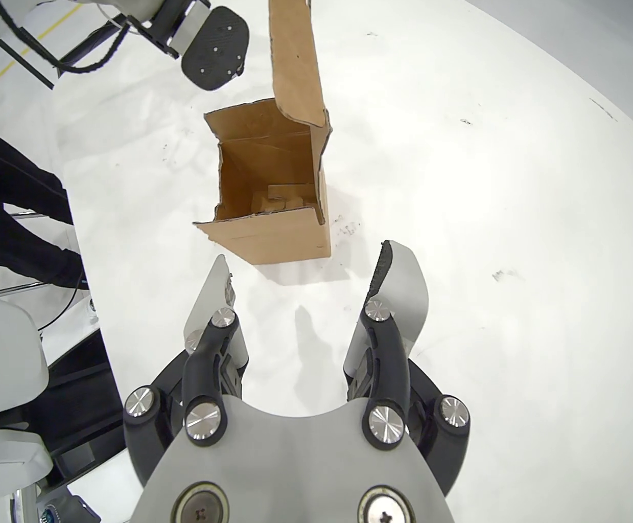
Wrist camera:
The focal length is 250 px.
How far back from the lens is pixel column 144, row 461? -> Approximately 6.0 cm.
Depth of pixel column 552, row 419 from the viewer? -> 18.5 cm from the camera.
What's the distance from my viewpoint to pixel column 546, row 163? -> Maybe 23.3 cm.
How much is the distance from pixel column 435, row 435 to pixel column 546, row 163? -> Around 28.8 cm.
